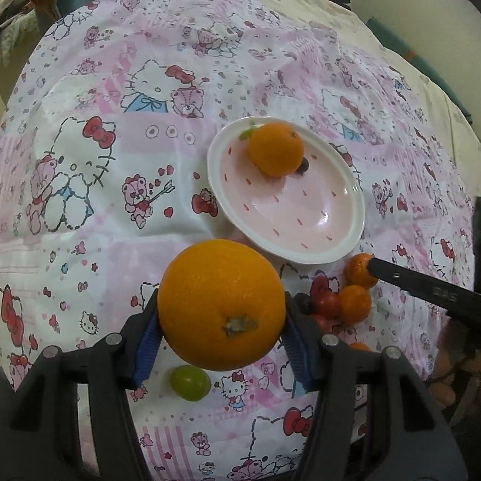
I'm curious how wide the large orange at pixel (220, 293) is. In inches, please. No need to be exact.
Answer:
2 inches
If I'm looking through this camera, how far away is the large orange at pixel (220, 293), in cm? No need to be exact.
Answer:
8 centimetres
